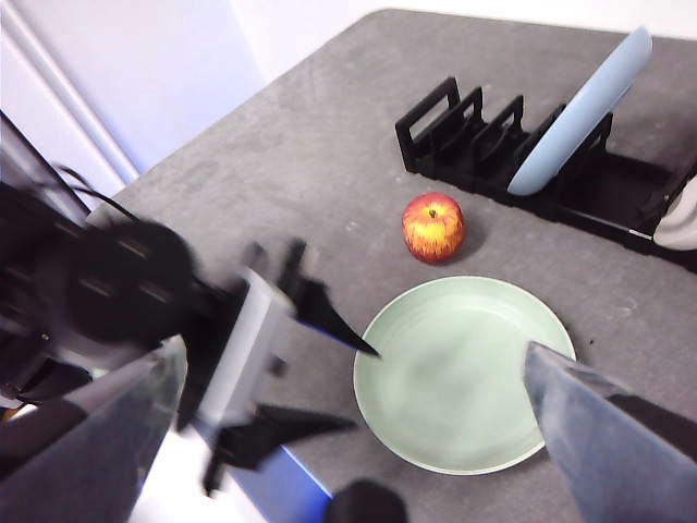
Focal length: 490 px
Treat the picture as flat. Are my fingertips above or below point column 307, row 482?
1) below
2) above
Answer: 2
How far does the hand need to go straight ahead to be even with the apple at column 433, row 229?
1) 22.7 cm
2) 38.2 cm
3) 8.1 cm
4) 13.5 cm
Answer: 2
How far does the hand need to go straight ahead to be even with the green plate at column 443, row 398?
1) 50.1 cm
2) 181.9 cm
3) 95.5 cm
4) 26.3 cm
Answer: 4
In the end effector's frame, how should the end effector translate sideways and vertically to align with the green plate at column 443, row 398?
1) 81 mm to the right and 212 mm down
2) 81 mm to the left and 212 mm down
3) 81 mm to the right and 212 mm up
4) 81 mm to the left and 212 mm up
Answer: 1
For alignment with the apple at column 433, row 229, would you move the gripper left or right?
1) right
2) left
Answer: 1
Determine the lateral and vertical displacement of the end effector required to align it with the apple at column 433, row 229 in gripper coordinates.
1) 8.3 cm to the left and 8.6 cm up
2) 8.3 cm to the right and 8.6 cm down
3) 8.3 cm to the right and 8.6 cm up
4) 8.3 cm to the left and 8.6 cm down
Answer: 2
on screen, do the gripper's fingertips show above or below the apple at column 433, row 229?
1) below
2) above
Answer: 1
